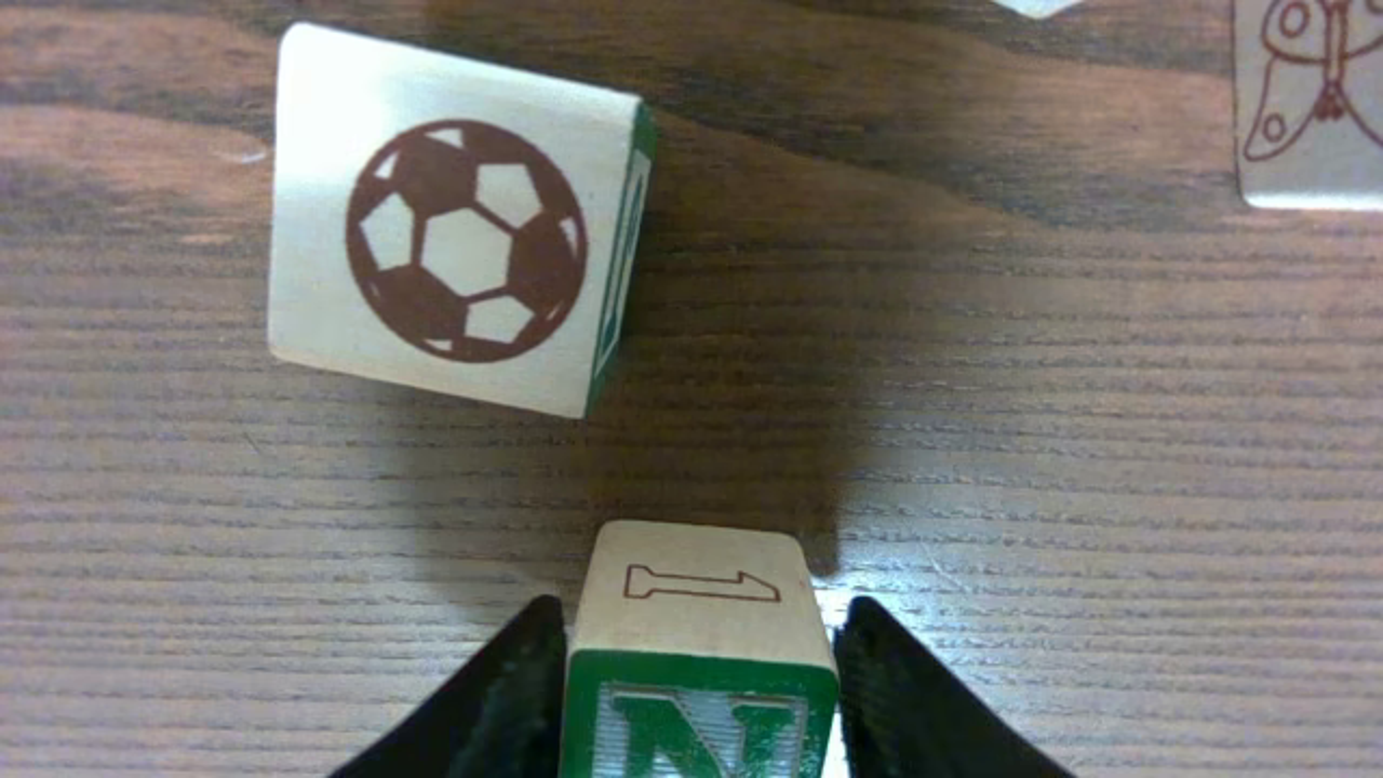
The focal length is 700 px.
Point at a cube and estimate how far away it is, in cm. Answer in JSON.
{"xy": [463, 165], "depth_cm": 6.0}
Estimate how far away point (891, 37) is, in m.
0.086
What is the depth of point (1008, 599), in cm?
10.8
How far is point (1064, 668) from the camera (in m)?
0.111
